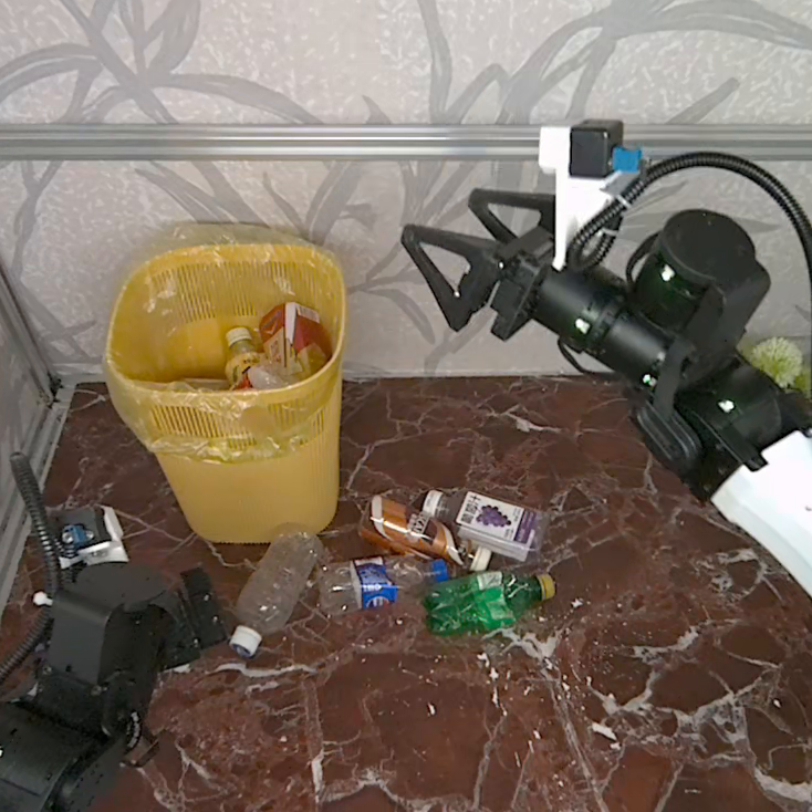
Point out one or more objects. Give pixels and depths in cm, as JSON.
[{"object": "grape juice bottle", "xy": [513, 532], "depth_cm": 101.4}, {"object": "green plastic bottle", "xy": [480, 603], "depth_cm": 96.4}, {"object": "brown coffee drink bottle", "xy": [395, 528], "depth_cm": 99.9}, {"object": "clear yellow bin liner", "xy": [231, 334], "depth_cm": 101.4}, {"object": "clear crushed bottle white cap", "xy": [279, 586], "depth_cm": 95.1}]
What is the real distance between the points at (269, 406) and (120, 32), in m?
0.445
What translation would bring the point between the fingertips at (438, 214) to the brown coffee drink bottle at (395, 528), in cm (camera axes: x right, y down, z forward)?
-3.4, 27.0, 39.4
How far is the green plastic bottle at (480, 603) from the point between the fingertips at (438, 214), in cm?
51.0
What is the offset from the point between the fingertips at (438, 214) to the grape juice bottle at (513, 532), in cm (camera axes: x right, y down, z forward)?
11.3, 27.7, 40.9
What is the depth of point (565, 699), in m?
0.916
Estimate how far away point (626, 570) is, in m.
1.019
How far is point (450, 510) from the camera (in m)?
1.045
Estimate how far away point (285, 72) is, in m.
0.916
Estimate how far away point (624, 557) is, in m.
1.037
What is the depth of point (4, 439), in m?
1.174
